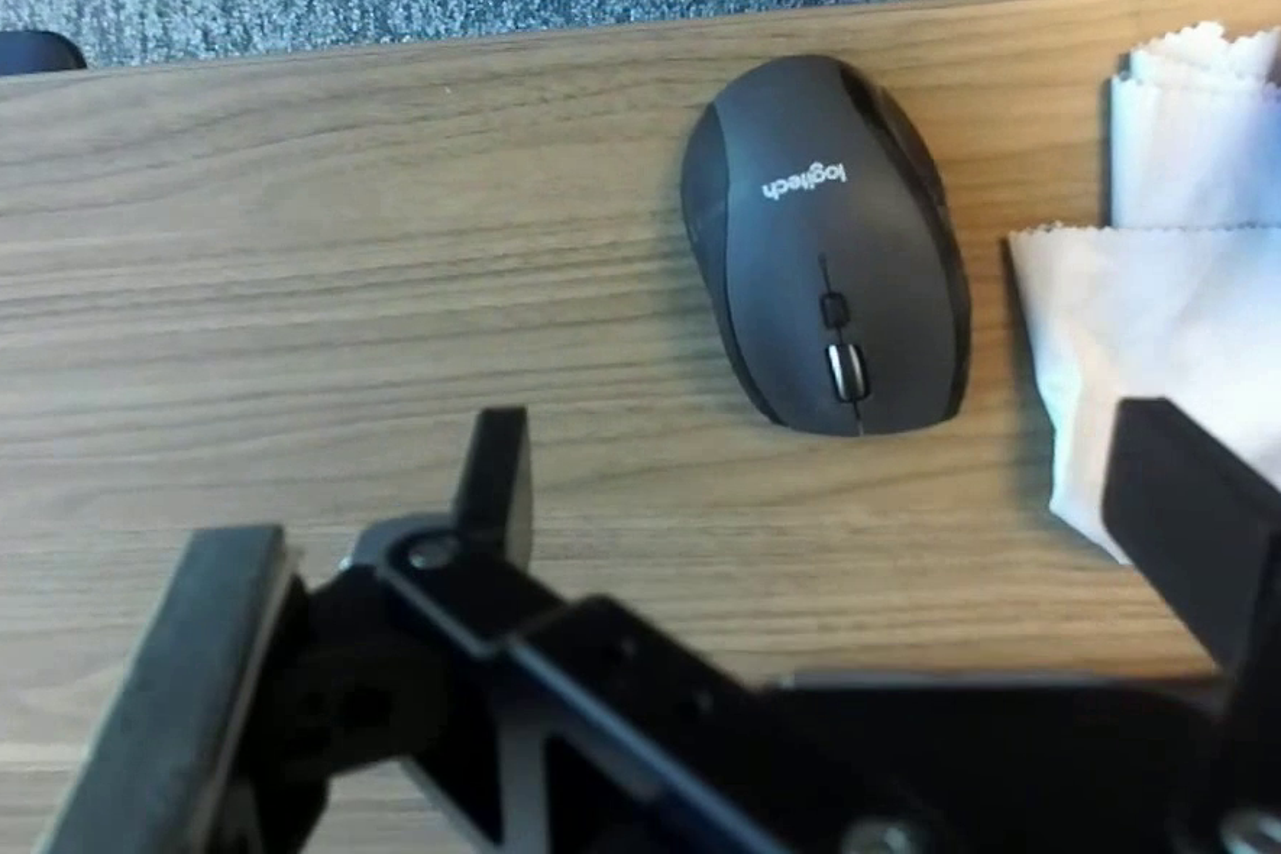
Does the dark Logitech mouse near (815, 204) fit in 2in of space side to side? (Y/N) N
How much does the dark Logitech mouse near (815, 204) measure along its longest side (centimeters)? About 10.1cm
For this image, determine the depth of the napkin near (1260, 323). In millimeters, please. About 277mm
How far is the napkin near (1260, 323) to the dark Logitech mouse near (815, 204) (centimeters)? About 12.4cm
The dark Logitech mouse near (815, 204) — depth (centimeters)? About 25.9cm
